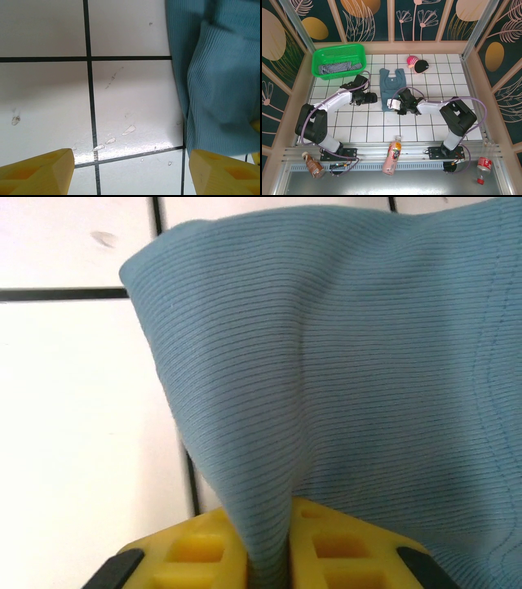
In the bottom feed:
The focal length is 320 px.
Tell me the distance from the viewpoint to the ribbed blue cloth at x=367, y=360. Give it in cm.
Maybe 11 centimetres.
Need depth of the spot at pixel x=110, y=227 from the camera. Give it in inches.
Roughly 4 inches from the viewpoint.
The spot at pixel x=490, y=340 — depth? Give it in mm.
123 millimetres, roughly.
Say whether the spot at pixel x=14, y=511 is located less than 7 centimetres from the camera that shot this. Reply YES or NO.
NO.
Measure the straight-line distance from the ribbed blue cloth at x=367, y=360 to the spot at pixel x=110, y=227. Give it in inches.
Around 4 inches.
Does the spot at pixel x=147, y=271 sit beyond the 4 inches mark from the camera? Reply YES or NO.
NO.
